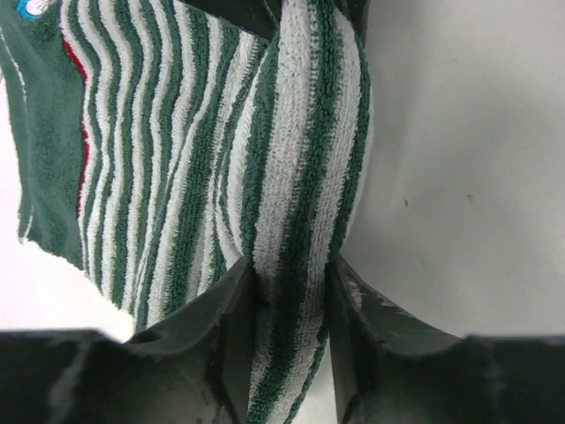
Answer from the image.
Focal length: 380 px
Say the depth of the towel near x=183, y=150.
0.162 meters
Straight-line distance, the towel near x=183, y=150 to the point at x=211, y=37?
0.047 meters
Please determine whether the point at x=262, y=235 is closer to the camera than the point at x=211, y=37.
Yes
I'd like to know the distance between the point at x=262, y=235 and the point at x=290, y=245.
0.009 meters
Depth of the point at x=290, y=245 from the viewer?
0.118 meters
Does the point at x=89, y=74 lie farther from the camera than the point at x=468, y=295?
Yes
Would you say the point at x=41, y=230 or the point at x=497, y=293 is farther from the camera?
The point at x=41, y=230
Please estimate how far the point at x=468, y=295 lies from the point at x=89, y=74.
0.213 meters
